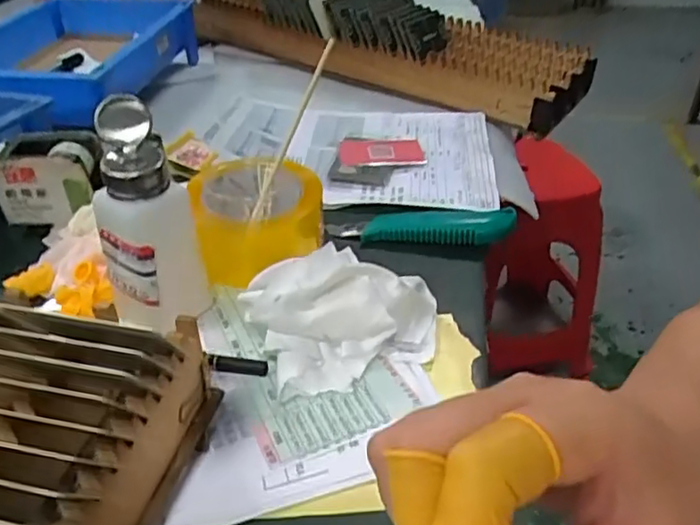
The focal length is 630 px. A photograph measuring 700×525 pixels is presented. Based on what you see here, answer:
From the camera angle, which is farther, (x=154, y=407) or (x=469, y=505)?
(x=154, y=407)

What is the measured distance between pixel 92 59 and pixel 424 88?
0.405 meters

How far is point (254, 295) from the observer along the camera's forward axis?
41.5 cm

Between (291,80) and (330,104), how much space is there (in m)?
0.109

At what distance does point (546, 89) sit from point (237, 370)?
49.4 cm

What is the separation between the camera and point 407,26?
0.709 metres

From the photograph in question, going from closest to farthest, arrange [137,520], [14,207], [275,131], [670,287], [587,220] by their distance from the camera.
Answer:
[137,520] < [14,207] < [275,131] < [587,220] < [670,287]

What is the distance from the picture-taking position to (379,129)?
28.75 inches

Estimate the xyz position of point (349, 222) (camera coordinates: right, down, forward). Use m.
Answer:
(0.000, -0.035, 0.556)

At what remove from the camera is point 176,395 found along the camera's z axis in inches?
13.16

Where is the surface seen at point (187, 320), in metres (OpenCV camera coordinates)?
(-0.088, 0.031, 0.338)

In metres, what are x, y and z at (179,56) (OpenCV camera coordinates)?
(-0.225, -0.271, 0.827)

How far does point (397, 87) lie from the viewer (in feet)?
2.532

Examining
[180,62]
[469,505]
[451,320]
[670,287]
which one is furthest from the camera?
[670,287]

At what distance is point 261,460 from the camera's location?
0.359 meters

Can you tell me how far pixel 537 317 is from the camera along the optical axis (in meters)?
1.637

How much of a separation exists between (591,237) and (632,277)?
576mm

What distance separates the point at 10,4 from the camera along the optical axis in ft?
3.368

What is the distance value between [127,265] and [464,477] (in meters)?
0.306

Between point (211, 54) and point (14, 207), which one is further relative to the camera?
point (211, 54)

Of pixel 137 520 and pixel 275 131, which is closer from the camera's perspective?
pixel 137 520

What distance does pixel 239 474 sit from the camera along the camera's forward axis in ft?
1.156

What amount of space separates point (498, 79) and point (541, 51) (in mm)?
114
